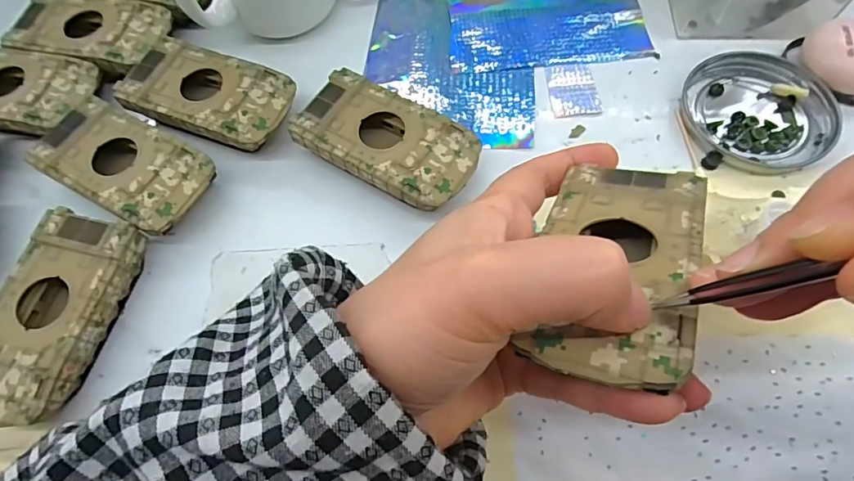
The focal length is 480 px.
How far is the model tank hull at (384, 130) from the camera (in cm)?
25.9
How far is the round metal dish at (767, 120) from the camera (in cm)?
26.9
